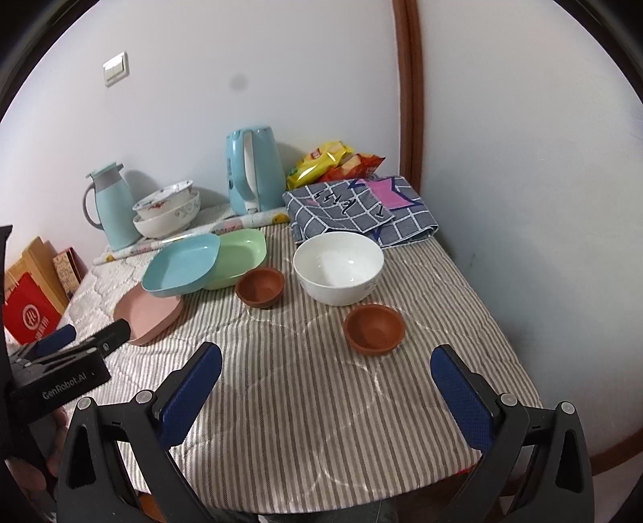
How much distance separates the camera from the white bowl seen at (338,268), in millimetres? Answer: About 371mm.
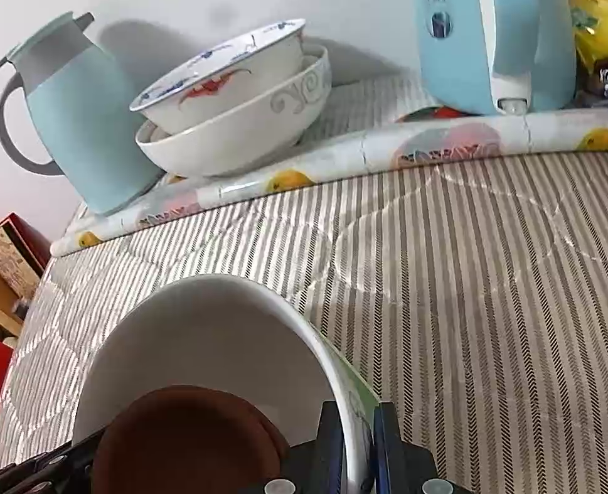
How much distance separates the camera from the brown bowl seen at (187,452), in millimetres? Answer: About 117mm.
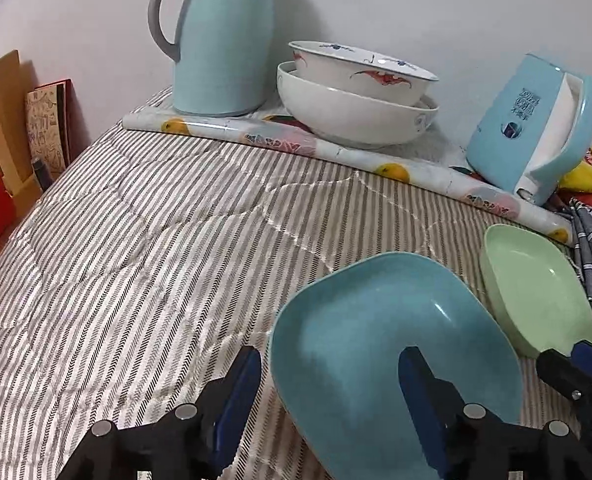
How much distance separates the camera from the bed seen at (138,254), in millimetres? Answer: About 213mm.
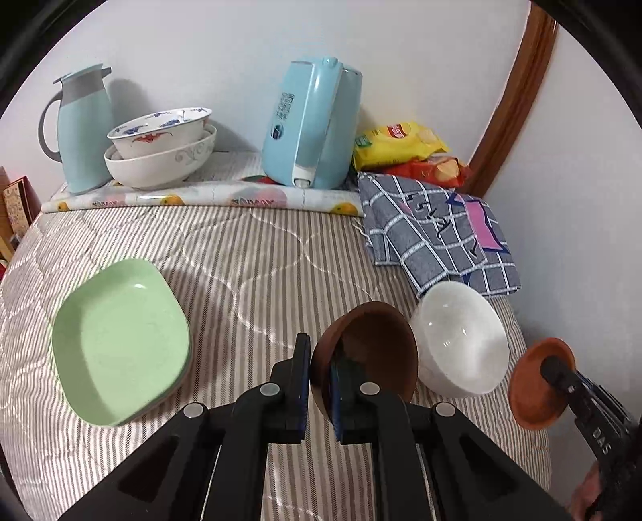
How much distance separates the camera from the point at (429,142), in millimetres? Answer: About 351mm.
